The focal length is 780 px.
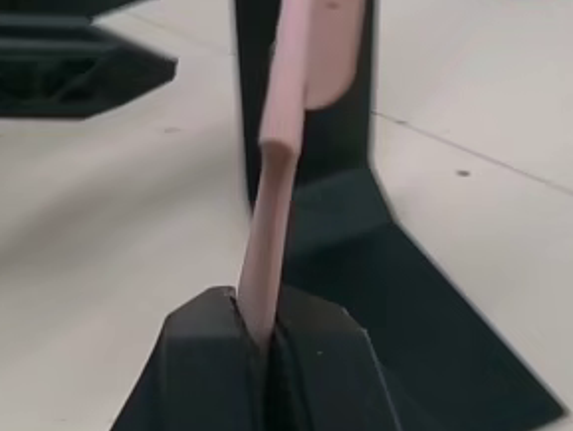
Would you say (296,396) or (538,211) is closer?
(296,396)

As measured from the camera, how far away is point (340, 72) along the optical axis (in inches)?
9.53

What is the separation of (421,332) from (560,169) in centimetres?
10.1

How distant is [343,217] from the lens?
0.935 ft

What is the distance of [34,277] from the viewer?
0.278 m

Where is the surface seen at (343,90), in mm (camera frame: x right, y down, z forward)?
(17, -39, 252)

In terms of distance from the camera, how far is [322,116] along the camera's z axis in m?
0.263

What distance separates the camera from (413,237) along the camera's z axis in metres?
0.288

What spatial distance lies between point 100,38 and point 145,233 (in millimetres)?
91

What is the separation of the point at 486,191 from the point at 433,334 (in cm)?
7.6

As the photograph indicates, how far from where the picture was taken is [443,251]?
0.285 meters

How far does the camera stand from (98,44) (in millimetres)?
224

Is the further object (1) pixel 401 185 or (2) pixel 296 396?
(1) pixel 401 185

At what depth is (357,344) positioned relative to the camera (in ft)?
0.251

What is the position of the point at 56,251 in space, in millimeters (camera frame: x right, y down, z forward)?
(-87, 14, 288)

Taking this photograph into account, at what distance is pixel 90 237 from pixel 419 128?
144mm

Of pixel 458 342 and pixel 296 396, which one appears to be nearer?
pixel 296 396

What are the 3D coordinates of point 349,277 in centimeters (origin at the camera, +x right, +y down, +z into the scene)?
(2.1, 2.1, 27.2)

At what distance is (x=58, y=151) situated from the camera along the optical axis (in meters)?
0.334

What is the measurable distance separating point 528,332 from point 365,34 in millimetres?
105

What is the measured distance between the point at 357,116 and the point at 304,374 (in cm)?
20.6
